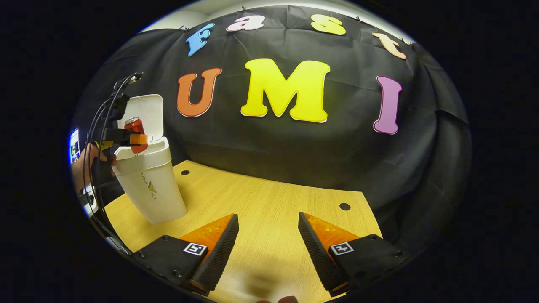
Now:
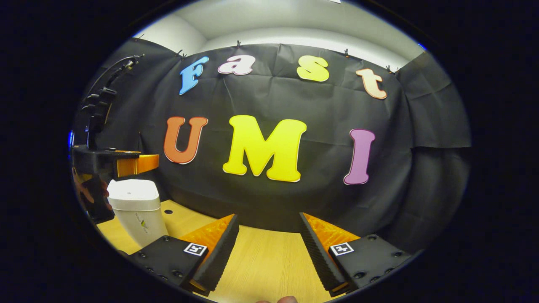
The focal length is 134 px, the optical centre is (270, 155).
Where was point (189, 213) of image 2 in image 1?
[206, 171]
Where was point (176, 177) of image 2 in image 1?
[191, 131]
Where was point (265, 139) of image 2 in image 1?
[286, 78]
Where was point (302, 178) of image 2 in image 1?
[329, 119]
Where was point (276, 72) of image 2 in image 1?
[289, 25]
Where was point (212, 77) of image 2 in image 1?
[220, 36]
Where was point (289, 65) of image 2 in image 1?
[302, 20]
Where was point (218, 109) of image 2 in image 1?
[232, 58]
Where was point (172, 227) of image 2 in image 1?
[187, 189]
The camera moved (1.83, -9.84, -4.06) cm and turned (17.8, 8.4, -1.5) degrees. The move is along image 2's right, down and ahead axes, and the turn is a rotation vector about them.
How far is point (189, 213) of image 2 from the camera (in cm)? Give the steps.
Same point in image 1: (206, 171)
Lens distortion: too large to triangulate
Estimated depth: about 57.8 cm
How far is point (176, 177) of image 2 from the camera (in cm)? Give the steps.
Same point in image 1: (191, 131)
Lens distortion: too large to triangulate
Estimated depth: about 58.7 cm
